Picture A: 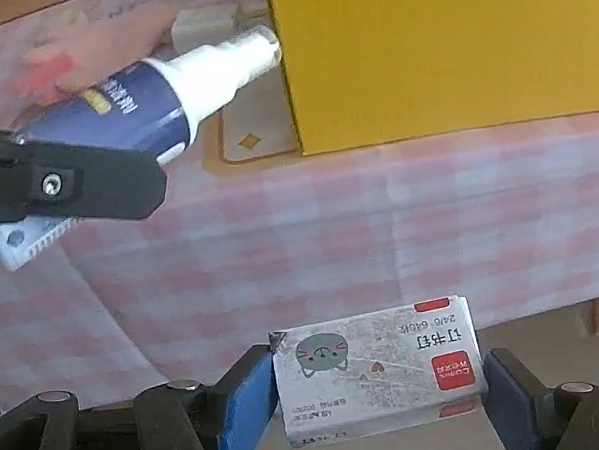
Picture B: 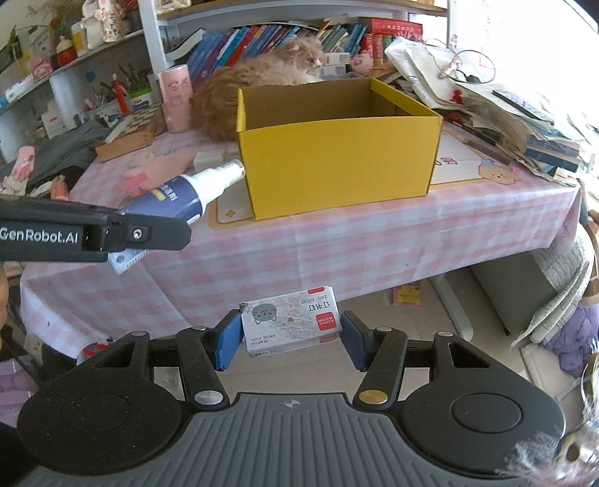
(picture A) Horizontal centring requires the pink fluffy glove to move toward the right.
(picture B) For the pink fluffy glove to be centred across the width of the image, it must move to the right.
